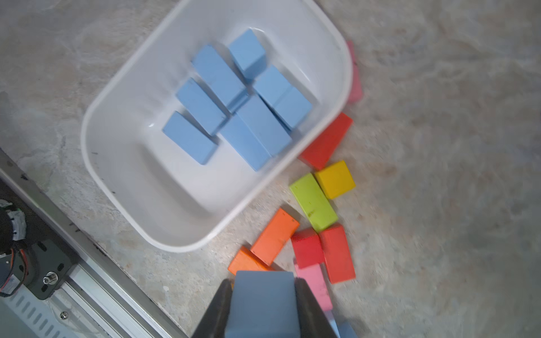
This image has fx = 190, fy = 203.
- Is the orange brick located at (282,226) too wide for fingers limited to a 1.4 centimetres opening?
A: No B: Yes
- B: Yes
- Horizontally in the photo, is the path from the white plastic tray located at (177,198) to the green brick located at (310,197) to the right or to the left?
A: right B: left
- A: right
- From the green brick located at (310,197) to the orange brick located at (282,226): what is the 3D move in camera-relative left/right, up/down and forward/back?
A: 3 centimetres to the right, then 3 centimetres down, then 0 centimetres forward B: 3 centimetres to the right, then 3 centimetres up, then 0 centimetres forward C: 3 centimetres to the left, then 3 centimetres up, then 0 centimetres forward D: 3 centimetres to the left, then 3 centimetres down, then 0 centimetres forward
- D: 3 centimetres to the left, then 3 centimetres down, then 0 centimetres forward
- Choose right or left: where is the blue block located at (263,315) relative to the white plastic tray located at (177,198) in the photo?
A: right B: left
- A: right
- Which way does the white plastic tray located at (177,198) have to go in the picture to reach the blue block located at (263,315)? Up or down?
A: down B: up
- A: down
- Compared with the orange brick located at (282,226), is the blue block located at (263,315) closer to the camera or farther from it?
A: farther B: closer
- B: closer
